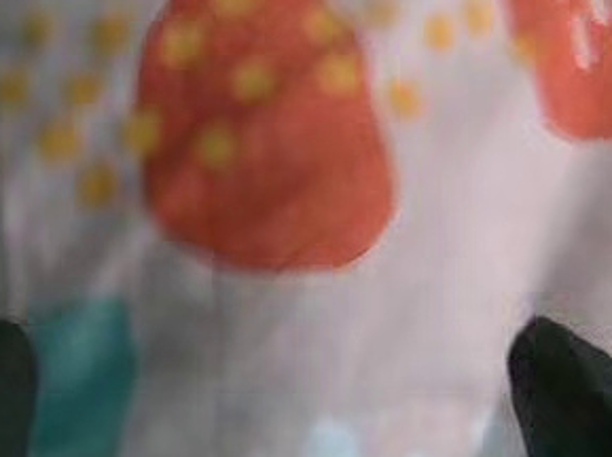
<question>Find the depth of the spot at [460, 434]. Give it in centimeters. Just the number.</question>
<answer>16.8</answer>
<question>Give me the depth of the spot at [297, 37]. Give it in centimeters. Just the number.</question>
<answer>16.8</answer>
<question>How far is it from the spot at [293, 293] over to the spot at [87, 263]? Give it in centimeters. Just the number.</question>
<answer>3.8</answer>
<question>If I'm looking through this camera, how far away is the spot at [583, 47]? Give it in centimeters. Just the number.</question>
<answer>21.0</answer>
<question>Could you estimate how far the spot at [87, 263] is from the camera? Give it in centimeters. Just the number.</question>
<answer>15.6</answer>
